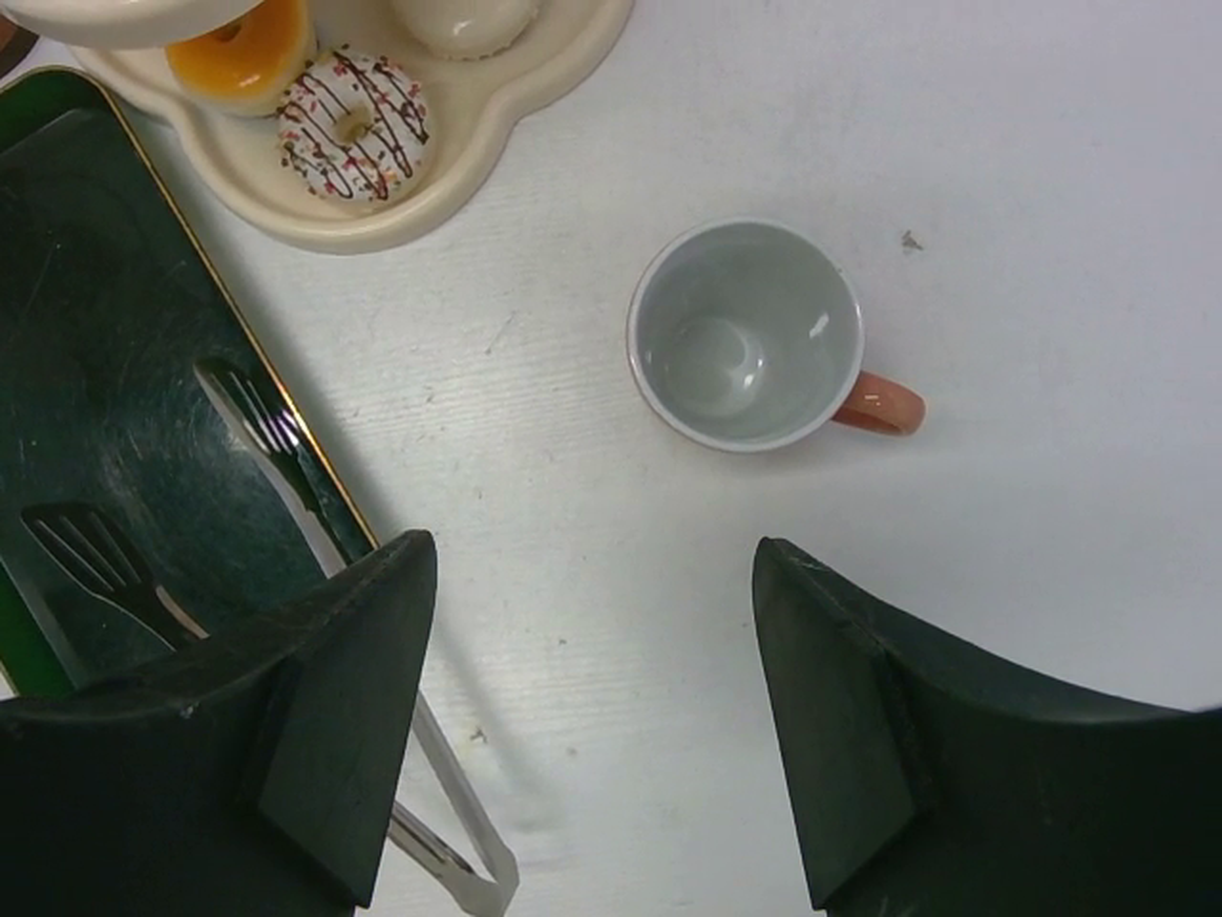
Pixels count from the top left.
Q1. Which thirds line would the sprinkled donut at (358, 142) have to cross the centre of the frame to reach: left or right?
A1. right

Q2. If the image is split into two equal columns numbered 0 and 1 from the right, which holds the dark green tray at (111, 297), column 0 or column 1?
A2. column 1

